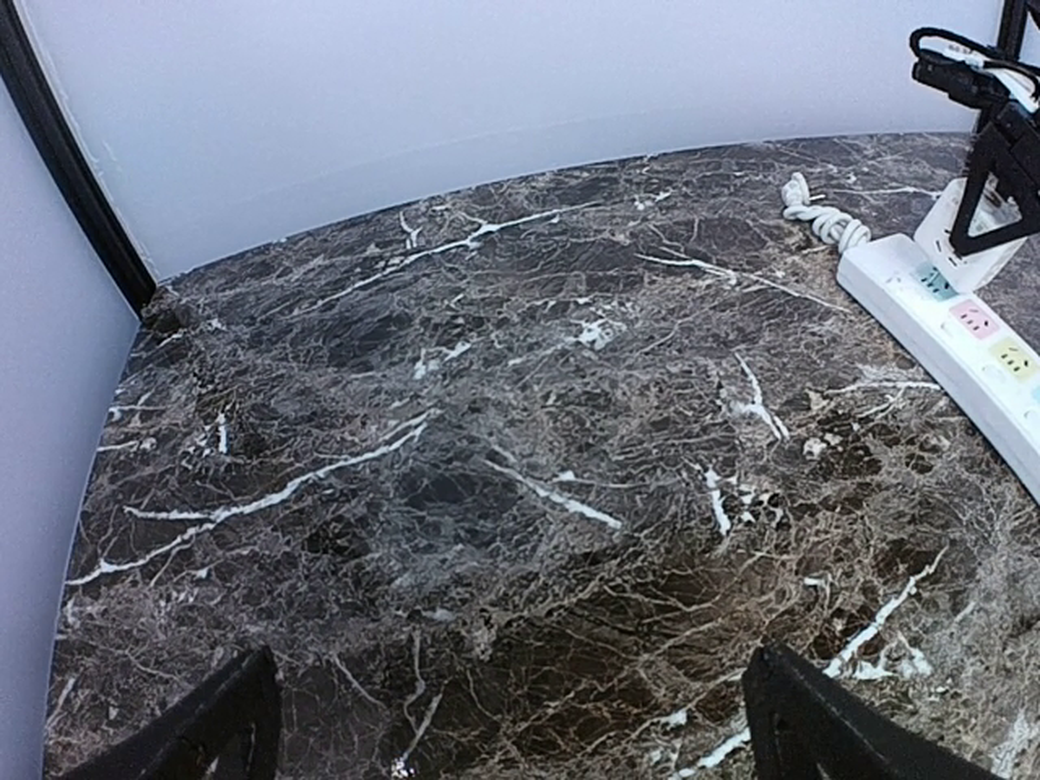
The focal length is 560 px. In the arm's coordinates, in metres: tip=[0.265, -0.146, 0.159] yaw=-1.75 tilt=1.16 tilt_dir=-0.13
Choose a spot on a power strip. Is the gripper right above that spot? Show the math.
Power strip: at (983, 364)
Going straight down, the gripper lands at: (554, 755)
Gap right in the image ≈ 0.289 m
Gap up in the image ≈ 0.167 m
Image right, in the arm's axes = (cos(yaw), sin(yaw)) = (cos(-1.75), sin(-1.75)) = (-0.178, -0.984)
Image up, in the arm's axes = (-sin(yaw), cos(yaw)) = (0.984, -0.178)
Move = gap right × image right + gap up × image up = 0.289 × (-0.178, -0.984) + 0.167 × (0.984, -0.178) = (0.113, -0.314) m
Goal = tip + move = (0.265, -0.146) + (0.113, -0.314) = (0.378, -0.460) m
Length of the move = √(0.113² + (-0.314)²) = 0.334 m
Lined up (within 0.02 m)? 0.334 ≥ 0.02, so no
